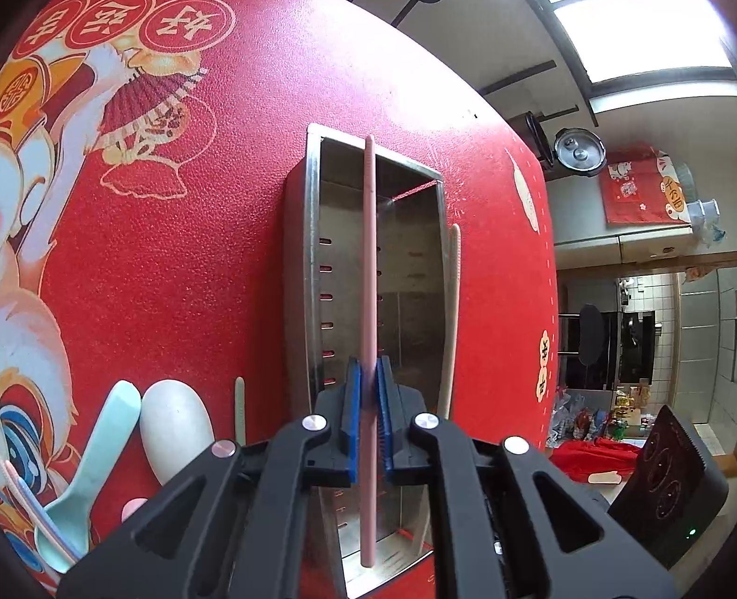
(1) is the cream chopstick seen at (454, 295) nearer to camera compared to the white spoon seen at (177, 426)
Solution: nope
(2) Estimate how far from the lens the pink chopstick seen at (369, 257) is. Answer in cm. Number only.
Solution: 12.3
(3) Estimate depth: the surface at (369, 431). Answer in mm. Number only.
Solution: 110
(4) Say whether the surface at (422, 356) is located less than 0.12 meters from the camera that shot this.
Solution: nope
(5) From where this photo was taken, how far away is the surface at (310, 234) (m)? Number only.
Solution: 0.113
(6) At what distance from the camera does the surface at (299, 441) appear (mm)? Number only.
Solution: 70
